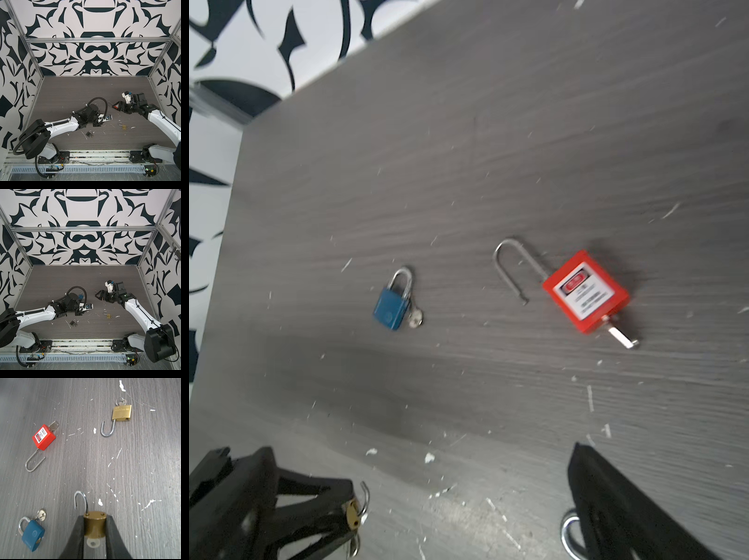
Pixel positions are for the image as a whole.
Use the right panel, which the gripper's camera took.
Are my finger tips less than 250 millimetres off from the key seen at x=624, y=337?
Yes.
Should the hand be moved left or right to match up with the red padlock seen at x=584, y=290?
right
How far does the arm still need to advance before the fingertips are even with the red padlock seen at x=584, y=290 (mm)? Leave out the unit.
136
